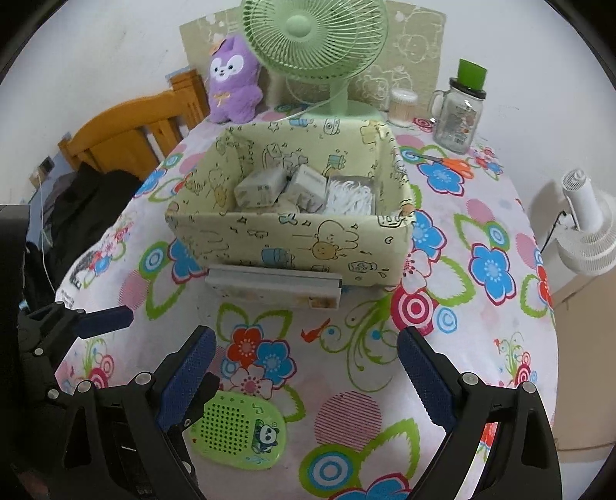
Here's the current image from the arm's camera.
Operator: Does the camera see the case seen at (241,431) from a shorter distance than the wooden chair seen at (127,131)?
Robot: Yes
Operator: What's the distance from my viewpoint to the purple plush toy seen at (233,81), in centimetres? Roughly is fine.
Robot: Around 36 cm
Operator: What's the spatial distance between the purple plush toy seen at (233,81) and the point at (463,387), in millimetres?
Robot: Around 556 mm
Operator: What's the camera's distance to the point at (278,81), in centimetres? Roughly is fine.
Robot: Around 43 cm
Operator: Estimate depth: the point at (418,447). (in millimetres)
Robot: Around 145 mm
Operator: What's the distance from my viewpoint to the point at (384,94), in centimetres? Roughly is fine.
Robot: Around 41 cm
